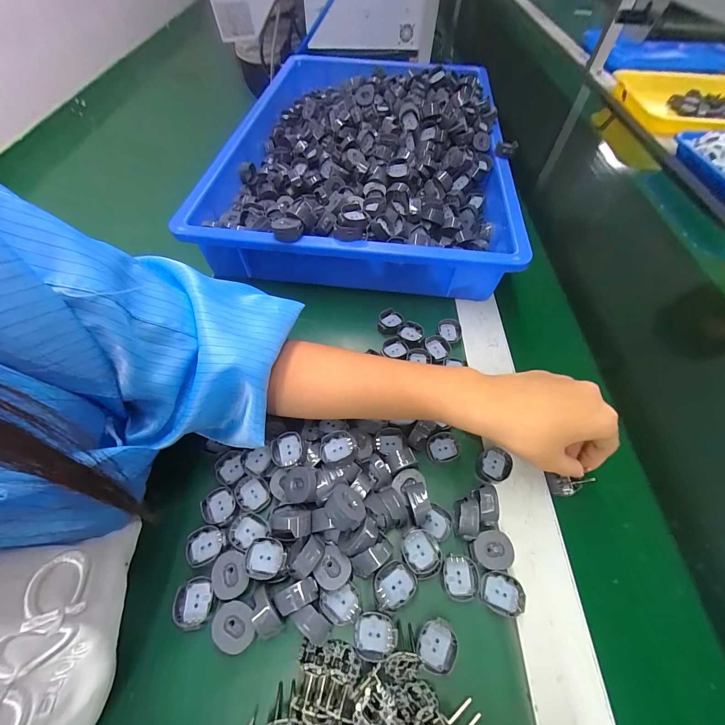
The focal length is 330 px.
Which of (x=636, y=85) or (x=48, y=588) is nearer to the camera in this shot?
(x=48, y=588)

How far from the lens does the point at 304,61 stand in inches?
26.21

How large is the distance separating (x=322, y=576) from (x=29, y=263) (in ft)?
0.773

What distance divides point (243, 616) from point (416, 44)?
122.0cm

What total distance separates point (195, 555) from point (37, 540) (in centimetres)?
12.0

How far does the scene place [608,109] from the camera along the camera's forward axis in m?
0.766

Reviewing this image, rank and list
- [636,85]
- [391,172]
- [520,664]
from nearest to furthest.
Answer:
[520,664], [391,172], [636,85]

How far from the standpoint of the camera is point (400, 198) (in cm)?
41.3

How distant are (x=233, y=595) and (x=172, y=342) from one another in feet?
0.570

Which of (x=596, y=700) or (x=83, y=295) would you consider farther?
(x=596, y=700)

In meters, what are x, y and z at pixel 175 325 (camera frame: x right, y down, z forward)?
(-0.109, -0.021, 0.192)

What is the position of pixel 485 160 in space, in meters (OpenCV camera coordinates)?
(0.168, -0.277, 0.452)

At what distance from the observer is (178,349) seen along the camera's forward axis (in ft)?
0.630

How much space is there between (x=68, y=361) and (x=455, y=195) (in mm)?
442

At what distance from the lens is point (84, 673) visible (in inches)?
6.61

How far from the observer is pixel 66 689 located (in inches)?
6.36

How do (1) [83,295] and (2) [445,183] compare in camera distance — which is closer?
(1) [83,295]

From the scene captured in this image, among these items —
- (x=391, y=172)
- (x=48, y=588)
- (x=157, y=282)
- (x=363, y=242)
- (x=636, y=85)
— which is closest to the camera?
(x=48, y=588)

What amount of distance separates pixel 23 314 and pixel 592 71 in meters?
1.190

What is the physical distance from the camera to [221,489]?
10.48 inches

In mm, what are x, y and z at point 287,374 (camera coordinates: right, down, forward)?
(-55, 9, 242)

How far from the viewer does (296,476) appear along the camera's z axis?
245 mm

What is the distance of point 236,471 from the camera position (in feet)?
0.910
